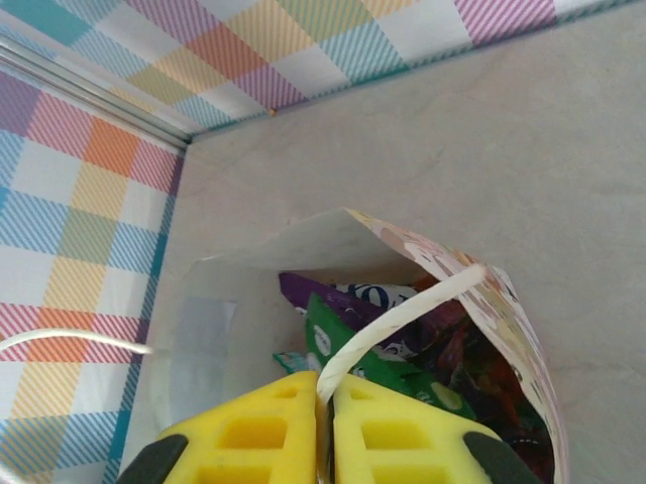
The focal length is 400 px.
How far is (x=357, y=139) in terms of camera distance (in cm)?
53.7

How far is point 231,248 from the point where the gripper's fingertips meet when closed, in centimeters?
56.7

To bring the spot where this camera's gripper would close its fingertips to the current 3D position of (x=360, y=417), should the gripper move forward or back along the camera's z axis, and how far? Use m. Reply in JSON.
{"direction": "back", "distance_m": 0.024}

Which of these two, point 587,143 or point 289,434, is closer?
point 289,434

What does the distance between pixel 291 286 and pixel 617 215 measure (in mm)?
286

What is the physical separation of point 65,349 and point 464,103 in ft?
2.390

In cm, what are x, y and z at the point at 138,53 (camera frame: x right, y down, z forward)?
(-27.1, -28.6, 59.3)

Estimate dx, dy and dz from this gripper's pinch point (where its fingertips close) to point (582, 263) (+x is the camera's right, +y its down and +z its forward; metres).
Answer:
(0.230, -0.017, 0.251)

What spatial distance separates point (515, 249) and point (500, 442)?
1.180 ft

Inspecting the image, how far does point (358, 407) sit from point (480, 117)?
438 millimetres

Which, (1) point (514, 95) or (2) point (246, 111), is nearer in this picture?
(1) point (514, 95)

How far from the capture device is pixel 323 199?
548 mm

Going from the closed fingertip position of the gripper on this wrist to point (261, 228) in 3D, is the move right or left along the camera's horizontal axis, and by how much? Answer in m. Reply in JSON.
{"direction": "left", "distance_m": 0.088}

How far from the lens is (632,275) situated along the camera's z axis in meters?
0.321

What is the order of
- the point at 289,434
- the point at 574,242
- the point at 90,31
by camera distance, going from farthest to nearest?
the point at 90,31 > the point at 574,242 > the point at 289,434

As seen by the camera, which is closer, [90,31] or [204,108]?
[90,31]

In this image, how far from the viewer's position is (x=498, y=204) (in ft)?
1.319

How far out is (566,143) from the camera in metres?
0.376

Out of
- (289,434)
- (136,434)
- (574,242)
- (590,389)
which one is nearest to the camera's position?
(289,434)

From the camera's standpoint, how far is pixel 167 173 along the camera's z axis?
836mm

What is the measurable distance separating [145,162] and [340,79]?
447 millimetres

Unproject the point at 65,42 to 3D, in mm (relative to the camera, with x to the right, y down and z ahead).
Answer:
(-384, -304, 596)

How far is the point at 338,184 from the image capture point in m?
0.538

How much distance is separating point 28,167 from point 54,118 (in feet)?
0.318

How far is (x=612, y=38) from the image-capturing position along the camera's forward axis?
37.6 cm

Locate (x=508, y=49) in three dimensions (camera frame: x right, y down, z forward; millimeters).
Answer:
(211, -215, 437)

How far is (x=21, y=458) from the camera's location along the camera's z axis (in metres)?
0.625
